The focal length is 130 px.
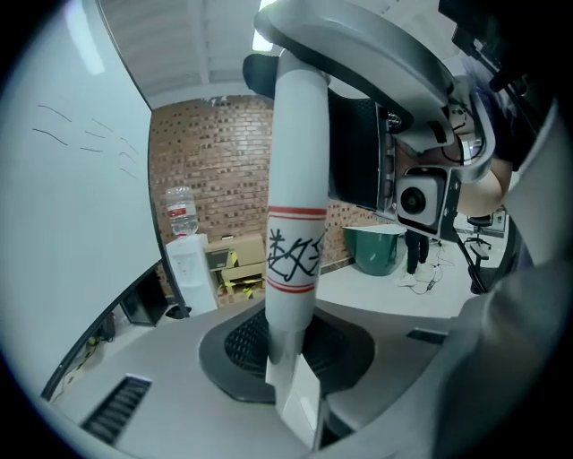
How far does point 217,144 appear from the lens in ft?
4.196

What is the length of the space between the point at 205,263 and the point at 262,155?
1.262 metres

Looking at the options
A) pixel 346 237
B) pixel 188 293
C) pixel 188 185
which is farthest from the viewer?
pixel 346 237

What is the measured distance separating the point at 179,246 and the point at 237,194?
30.60 inches

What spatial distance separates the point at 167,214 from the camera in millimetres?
1215

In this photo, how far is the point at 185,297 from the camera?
1002mm

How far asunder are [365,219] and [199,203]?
7.608 feet

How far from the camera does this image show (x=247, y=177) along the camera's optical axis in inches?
55.75

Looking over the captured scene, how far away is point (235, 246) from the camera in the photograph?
3.725ft

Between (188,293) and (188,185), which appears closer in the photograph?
(188,293)

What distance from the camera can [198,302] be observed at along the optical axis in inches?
40.67

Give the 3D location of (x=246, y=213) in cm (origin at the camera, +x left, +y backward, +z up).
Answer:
(38.1, -145.9, 11.3)

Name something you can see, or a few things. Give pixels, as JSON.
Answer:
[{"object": "white broom handle", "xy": [295, 224]}]

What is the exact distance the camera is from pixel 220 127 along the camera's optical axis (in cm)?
126.0

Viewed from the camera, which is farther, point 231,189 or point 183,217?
point 231,189

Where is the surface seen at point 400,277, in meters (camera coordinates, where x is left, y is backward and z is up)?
(-1.526, -1.333, -0.684)

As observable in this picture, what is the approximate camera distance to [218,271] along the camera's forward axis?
4.041ft

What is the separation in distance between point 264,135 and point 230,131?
0.392 m
